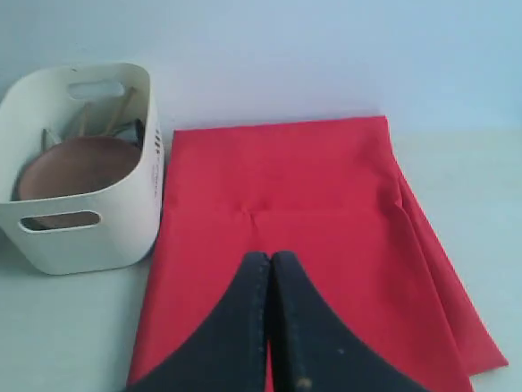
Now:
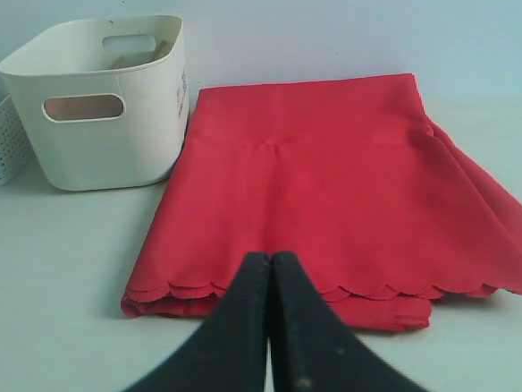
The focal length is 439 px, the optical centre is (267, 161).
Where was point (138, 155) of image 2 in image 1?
[119, 247]
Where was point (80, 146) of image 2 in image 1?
[61, 246]
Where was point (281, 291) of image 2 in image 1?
on the gripper
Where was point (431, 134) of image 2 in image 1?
[399, 204]
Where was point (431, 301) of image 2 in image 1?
out of view
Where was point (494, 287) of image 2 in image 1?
out of view
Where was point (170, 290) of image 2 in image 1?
out of view
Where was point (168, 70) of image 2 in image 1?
[143, 172]
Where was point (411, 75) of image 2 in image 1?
[384, 119]
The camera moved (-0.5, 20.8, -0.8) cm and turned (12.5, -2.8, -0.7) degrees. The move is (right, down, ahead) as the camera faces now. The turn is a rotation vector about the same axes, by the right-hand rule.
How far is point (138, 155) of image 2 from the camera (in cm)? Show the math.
Same point in image 1: (119, 247)
Lens distortion: small
With the camera's turn undone = (119, 247) rotated by (-12.5, 2.8, 0.7) degrees = (132, 349)
Parallax in y = 349 − 155 = 194 px
Pixels from centre = 349 − 161 = 188 px
Depth = (focal length × move down − pixels from centre × move ahead) / parallax = (439 × 20.8 − 188 × (-0.8)) / 194 = (9131.2 − (-150.4)) / 194 = 9281.6 / 194 = 47.8 cm
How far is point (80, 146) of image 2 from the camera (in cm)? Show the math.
Same point in image 1: (61, 246)
Lens distortion: small
With the camera's turn undone = (61, 246) rotated by (-12.5, 2.8, 0.7) degrees = (72, 346)
Parallax in y = 346 − 146 = 200 px
Pixels from centre = 346 − 161 = 185 px
Depth = (focal length × move down − pixels from centre × move ahead) / parallax = (439 × 20.8 − 185 × (-0.8)) / 200 = (9131.2 − (-148)) / 200 = 9279.2 / 200 = 46.4 cm
